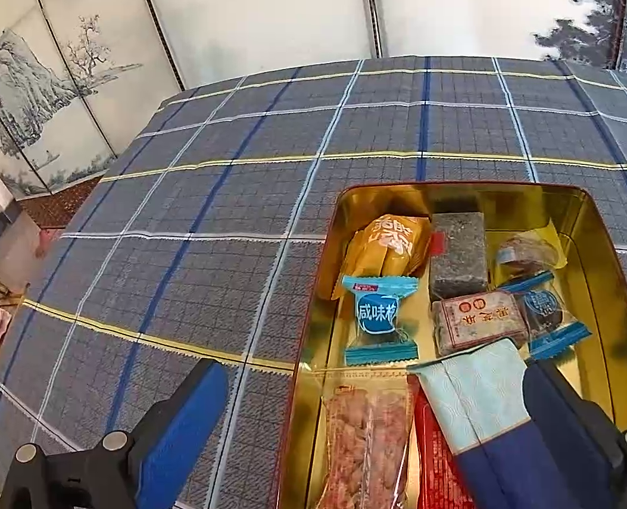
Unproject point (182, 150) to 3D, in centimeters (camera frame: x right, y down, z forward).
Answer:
(-18.2, -13.8, 46.4)

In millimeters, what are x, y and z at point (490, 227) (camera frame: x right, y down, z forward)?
(130, -21, 247)

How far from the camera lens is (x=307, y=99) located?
467mm

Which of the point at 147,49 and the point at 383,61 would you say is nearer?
the point at 383,61

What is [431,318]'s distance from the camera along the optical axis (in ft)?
0.739

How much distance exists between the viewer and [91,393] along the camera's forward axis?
0.249 meters

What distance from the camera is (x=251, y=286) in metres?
0.278

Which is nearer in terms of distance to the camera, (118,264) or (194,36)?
(118,264)

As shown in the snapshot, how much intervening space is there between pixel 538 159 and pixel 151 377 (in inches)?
15.12

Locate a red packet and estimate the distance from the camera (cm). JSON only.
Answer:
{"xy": [446, 496], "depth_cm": 14.0}

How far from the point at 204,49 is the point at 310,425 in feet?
2.750

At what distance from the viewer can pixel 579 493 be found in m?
0.054

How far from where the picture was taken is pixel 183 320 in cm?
27.3

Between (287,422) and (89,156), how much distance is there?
1.421 m

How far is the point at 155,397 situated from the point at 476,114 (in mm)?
416

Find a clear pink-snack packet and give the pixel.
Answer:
[366,461]

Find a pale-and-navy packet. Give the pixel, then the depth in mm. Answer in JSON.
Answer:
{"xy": [490, 425], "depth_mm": 143}

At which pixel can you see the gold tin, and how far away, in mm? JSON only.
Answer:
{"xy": [609, 259], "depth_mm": 164}

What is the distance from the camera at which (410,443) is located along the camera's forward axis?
0.544 feet

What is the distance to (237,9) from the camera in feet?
2.122
